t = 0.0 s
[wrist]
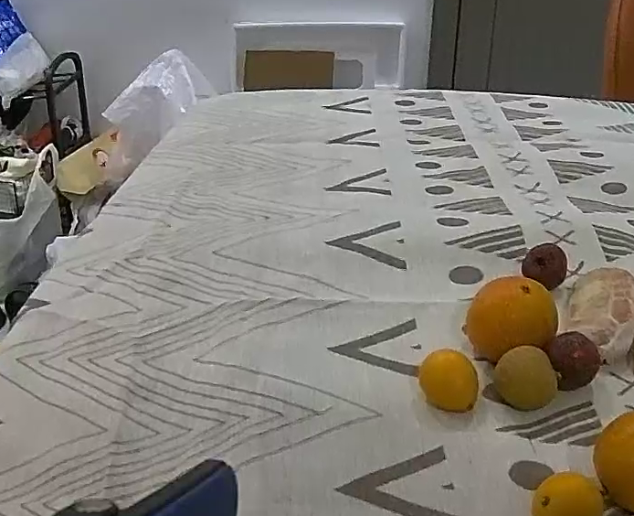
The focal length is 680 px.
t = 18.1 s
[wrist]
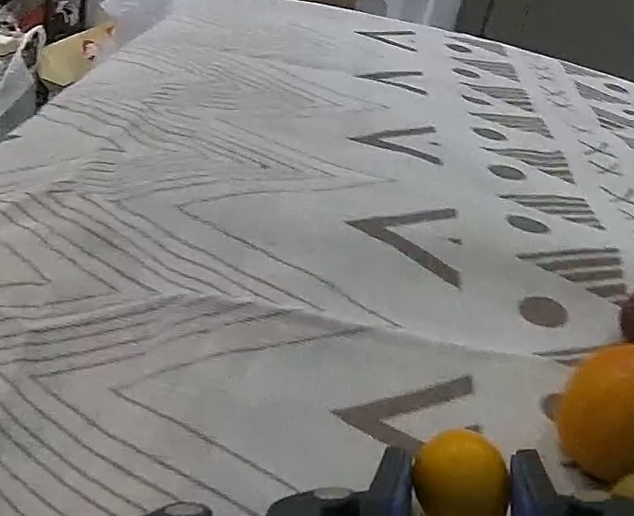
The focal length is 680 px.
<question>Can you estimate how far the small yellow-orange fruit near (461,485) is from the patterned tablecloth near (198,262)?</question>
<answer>It comes to 4.9 inches.</answer>
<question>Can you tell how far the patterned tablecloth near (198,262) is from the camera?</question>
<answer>9.0 inches.</answer>
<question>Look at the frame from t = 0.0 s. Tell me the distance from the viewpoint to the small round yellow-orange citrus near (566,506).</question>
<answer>8.2 inches, roughly.</answer>
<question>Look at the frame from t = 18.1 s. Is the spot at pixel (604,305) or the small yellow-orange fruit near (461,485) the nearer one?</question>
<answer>The small yellow-orange fruit near (461,485).</answer>
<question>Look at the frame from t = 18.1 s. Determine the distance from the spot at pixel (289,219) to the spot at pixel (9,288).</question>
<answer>My estimate is 4.1 inches.</answer>
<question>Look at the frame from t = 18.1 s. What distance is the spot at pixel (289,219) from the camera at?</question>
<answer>It's roughly 9.9 inches from the lens.</answer>
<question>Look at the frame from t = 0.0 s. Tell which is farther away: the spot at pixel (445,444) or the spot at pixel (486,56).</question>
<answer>That would be the spot at pixel (486,56).</answer>
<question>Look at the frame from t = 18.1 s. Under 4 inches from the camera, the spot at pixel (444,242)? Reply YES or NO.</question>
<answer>NO</answer>
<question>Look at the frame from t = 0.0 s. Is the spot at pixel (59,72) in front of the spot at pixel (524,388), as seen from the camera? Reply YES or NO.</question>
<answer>NO</answer>
